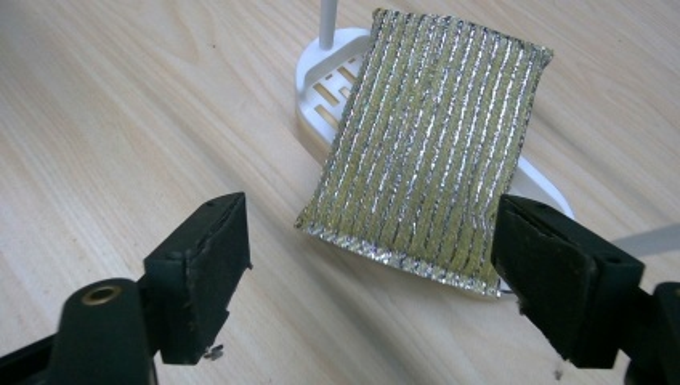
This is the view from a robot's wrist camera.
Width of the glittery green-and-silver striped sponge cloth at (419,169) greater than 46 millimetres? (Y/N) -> Y
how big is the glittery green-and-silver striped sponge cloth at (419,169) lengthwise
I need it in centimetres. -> Somewhere around 12.0 centimetres.
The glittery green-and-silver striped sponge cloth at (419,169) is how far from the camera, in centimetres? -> Around 15.8 centimetres.
